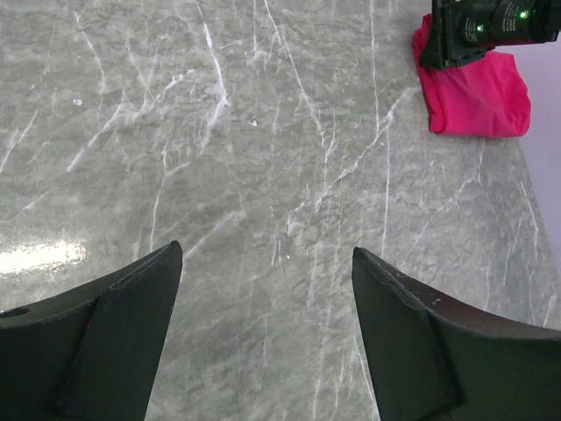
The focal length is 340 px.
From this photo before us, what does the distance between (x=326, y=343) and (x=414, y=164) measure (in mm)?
299

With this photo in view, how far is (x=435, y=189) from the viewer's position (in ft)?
1.74

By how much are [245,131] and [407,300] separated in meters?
0.33

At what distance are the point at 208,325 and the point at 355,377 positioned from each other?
7.41 inches

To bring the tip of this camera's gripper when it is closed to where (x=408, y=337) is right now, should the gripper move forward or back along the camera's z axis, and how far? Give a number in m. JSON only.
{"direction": "back", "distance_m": 0.064}

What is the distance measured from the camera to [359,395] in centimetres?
39.1

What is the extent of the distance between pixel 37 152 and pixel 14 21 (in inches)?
4.77

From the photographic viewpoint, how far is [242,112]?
15.47 inches

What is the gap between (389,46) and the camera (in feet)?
1.80

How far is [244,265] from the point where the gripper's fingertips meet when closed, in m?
0.21

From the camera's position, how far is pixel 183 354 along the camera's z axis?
12.27 inches

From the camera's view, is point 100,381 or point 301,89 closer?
point 100,381

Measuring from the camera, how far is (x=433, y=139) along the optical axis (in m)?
0.55

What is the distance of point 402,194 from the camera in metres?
0.49

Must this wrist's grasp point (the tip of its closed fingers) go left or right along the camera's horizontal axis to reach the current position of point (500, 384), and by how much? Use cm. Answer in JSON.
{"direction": "right", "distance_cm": 4.1}

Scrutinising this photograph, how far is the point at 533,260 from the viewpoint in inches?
24.64

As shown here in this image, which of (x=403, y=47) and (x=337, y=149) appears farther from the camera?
(x=403, y=47)

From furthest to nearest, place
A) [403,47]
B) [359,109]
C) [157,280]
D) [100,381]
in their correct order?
1. [403,47]
2. [359,109]
3. [157,280]
4. [100,381]

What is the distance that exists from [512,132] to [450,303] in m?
0.69

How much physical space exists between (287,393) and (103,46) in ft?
1.29

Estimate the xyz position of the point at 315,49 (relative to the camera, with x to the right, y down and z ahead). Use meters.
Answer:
(0.049, -0.224, 0.468)

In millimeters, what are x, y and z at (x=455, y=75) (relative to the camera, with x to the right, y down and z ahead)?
(293, -228, 566)

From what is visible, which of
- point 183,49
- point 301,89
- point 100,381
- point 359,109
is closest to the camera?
point 100,381

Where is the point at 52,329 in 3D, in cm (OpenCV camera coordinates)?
(-4.5, 2.3, 6.7)

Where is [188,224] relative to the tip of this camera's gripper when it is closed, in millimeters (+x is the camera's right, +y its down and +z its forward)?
(-83, -7, 189)

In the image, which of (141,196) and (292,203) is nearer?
(141,196)

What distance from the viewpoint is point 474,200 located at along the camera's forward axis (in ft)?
1.89
